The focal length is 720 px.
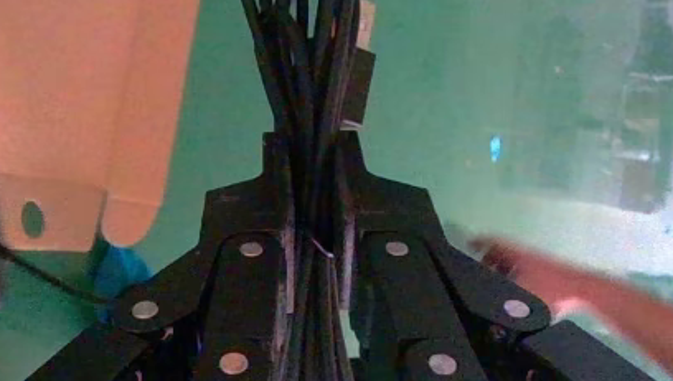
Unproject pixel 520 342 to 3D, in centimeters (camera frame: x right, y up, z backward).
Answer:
(2.4, -2.0, -9.8)

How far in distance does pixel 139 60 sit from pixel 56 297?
187 millimetres

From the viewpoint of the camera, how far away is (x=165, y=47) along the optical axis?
546mm

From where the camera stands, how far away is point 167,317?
3.94 inches

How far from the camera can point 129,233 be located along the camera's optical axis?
54.3 cm

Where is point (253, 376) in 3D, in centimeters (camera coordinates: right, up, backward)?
(-1.0, -2.2, -8.7)

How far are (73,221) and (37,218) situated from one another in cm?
3.1

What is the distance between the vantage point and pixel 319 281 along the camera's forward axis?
138 mm

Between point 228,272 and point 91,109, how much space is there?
0.426m

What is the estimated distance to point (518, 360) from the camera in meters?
0.099

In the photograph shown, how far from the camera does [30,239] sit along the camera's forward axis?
469 mm

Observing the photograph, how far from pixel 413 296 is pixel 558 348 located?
0.064 feet

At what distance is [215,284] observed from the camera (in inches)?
4.11

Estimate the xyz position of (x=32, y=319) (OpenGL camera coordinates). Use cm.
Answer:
(-21.8, -9.2, -50.2)

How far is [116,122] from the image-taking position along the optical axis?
1.711 ft

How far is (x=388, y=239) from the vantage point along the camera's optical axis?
0.116 m
